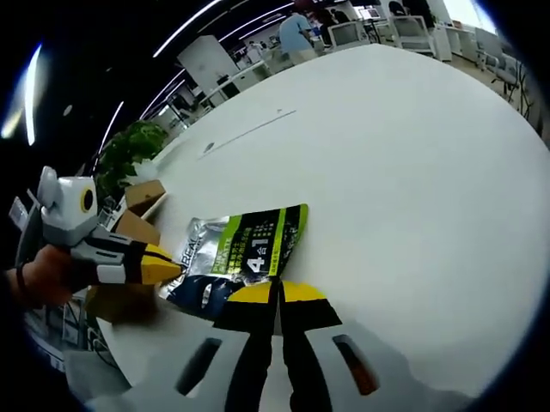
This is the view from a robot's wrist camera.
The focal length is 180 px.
Between the surface at column 187, row 181 and the surface at column 226, row 130, the nearer to the camera turns out to be the surface at column 187, row 181.
Of the surface at column 221, row 251 and the surface at column 190, row 102, the shallower in depth is the surface at column 221, row 251.
The surface at column 280, row 153 sits 25.1 cm from the camera.
